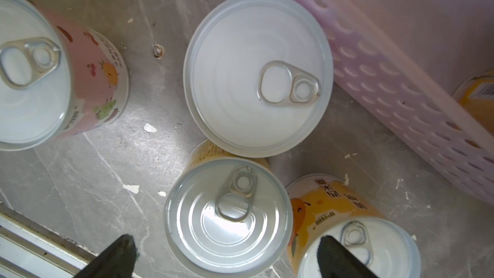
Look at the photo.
Up or down in the image to point at the taller white-lidded can at (x=258, y=62)?
Up.

How far across, left or right, is the small white-lidded can at (x=227, y=213) from the jaws (mm)?
Right by 2 mm.

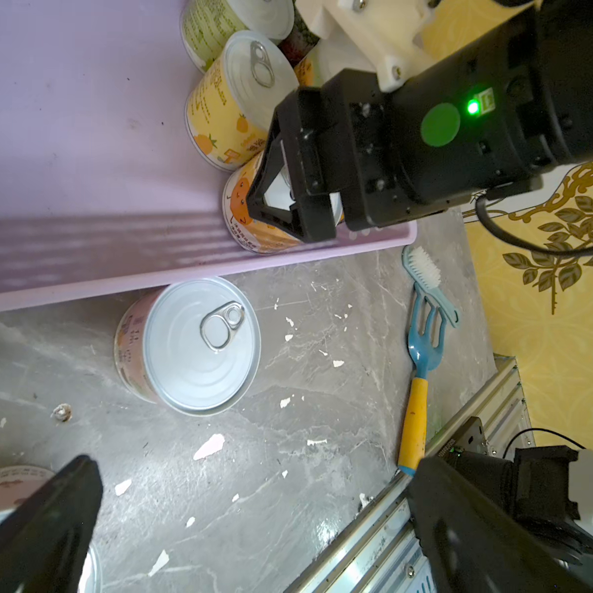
How far across, left or right, is the taller white-lidded can at (x=188, y=342) from the jaws (mm)?
Left by 35 mm.

